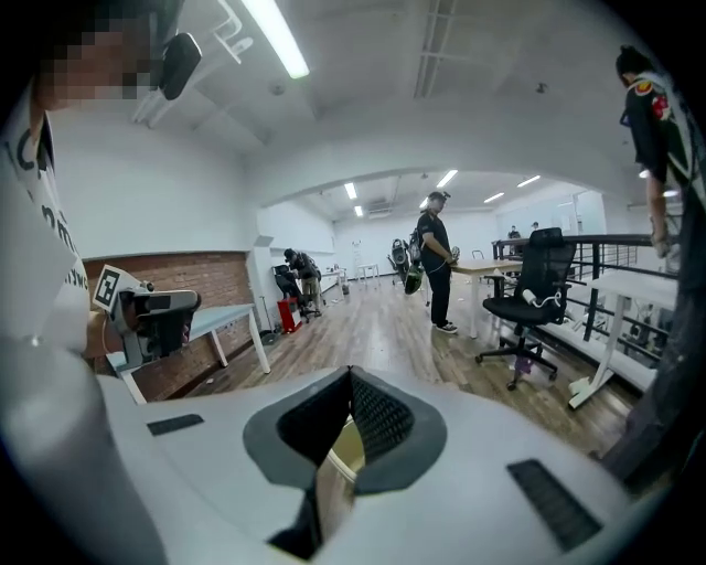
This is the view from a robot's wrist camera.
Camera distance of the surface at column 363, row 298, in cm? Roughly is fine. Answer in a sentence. The estimated depth of the surface at column 363, row 298 from the camera is 411 centimetres.
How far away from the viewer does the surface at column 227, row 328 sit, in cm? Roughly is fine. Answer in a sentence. From where the picture was taken, the surface at column 227, row 328 is about 188 centimetres away.
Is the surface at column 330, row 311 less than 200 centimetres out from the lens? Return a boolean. false
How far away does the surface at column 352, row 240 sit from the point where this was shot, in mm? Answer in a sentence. From the viewpoint of this photo, the surface at column 352, row 240 is 5781 millimetres away.
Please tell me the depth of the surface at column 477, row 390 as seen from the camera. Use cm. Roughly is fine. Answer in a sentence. The surface at column 477, row 390 sits 90 centimetres from the camera.
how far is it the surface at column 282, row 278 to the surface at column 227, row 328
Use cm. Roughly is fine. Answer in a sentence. The 3D distance between the surface at column 282, row 278 and the surface at column 227, row 328 comes to 122 centimetres.
